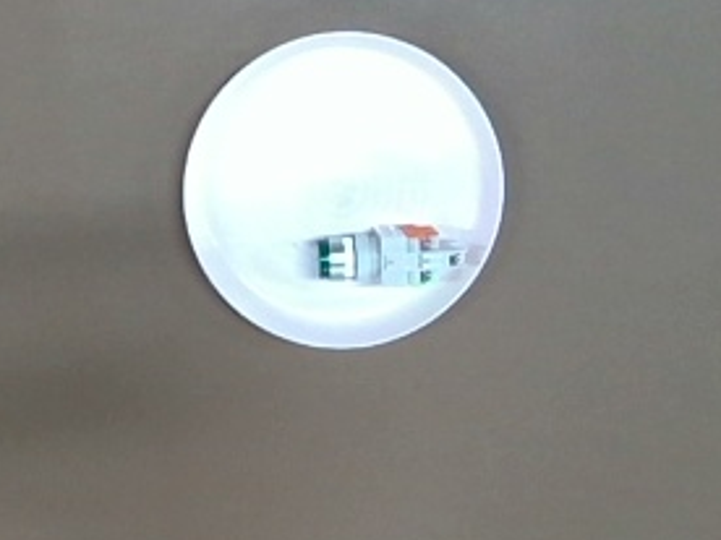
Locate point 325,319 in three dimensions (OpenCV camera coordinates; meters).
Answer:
(-0.023, 0.030, 0.612)

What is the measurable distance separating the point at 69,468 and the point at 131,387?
67 millimetres

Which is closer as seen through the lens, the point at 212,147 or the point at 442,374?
the point at 212,147

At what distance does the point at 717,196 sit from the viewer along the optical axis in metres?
0.636

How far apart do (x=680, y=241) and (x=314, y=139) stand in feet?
0.746

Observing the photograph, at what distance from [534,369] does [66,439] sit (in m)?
0.291

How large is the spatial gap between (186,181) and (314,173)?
7.6 centimetres

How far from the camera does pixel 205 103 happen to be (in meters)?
0.586

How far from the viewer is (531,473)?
2.154 ft

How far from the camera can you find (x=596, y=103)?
0.616 m

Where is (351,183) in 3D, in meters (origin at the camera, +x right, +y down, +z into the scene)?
(-0.007, -0.051, 0.602)

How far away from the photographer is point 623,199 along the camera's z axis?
2.065 ft

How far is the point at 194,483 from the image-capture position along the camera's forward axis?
631 millimetres

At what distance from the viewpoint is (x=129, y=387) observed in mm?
613

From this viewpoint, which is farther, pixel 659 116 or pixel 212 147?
pixel 659 116

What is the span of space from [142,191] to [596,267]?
0.276 meters

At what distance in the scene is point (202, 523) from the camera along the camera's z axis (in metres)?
0.636

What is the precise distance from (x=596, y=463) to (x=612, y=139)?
0.200 metres

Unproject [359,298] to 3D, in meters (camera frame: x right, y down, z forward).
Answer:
(-0.003, 0.017, 0.613)

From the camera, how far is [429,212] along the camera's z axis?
1.995ft

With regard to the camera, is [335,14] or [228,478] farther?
[228,478]
